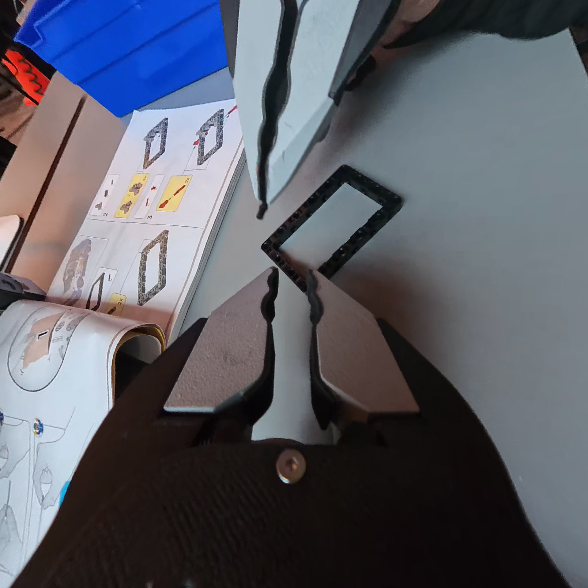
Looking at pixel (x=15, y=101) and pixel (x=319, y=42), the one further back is pixel (x=15, y=101).
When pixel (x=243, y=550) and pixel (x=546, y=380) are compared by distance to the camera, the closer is pixel (x=243, y=550).
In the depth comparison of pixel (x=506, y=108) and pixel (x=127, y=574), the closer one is pixel (x=127, y=574).
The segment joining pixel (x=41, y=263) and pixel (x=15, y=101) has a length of 4123 millimetres.
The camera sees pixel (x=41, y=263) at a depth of 303 millimetres.
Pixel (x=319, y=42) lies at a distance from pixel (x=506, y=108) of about 134 millimetres.
